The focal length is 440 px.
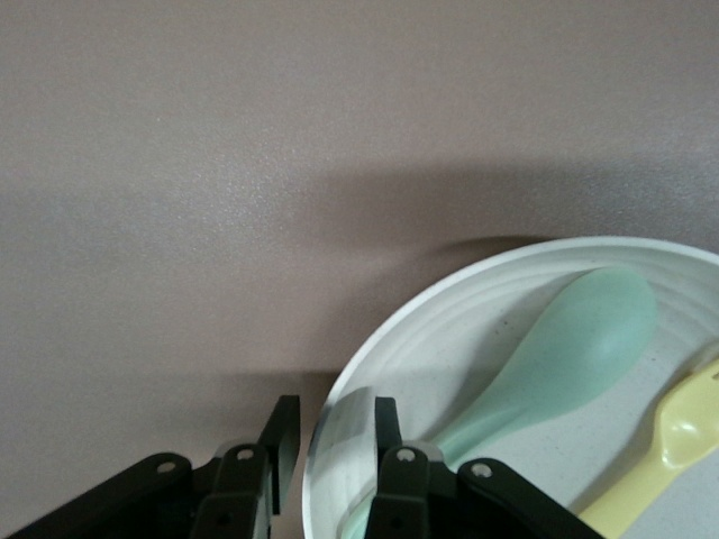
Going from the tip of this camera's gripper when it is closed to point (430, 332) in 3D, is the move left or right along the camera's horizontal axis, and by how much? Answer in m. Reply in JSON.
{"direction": "right", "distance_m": 0.036}

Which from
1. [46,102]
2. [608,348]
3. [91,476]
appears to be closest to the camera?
[608,348]

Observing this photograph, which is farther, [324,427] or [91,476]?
[91,476]

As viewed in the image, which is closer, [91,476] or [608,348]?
[608,348]

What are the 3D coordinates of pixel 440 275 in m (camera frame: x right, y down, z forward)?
(0.030, 0.001, 0.168)

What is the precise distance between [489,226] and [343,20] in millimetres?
91

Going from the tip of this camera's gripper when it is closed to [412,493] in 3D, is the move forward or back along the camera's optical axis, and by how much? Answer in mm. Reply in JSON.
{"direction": "back", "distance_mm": 67}

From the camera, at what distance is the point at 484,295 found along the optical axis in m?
0.16

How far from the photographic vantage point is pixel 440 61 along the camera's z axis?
0.16 metres

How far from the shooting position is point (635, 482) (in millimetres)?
166

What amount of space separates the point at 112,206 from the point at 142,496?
11.5 cm

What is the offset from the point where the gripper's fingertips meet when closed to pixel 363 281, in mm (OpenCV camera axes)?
(10, -60, 5)

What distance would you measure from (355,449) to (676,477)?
12.7 centimetres

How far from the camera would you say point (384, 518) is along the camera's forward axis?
8.6 centimetres

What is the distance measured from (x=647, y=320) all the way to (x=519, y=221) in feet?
0.18

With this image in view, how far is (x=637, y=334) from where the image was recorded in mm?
145

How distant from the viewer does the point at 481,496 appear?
0.331ft

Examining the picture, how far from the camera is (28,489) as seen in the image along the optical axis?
0.19 metres

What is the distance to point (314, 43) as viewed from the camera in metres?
0.16

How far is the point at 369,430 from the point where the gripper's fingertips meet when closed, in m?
0.01

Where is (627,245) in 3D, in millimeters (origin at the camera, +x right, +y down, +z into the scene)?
(85, -9, 139)

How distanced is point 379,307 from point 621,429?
0.344ft

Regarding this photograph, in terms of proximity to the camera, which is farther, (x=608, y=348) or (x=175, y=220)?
(x=175, y=220)

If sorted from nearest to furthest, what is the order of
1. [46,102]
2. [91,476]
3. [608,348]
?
1. [608,348]
2. [46,102]
3. [91,476]

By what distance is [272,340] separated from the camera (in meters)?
0.17

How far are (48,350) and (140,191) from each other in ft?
0.26

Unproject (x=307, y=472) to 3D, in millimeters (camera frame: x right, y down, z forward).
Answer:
(-20, 70, 154)
